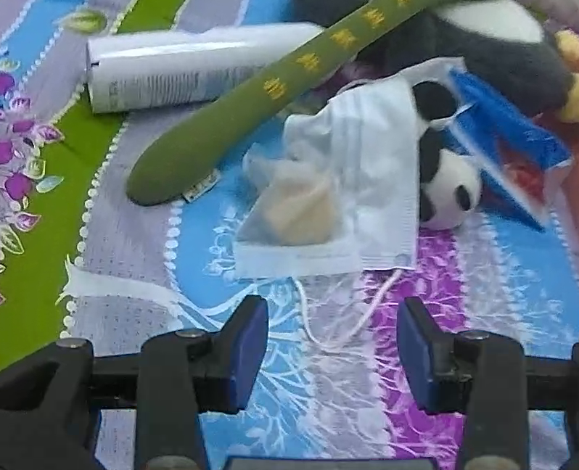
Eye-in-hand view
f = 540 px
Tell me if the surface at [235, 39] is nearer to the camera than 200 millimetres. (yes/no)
No
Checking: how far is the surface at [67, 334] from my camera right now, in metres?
Roughly 0.268 metres.
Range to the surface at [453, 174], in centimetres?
36.7 centimetres, roughly.
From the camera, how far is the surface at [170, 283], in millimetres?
The camera is 297 millimetres from the surface at [170, 283].
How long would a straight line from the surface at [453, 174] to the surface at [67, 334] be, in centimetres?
I get 27.0 centimetres.
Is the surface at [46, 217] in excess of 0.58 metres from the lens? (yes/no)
No
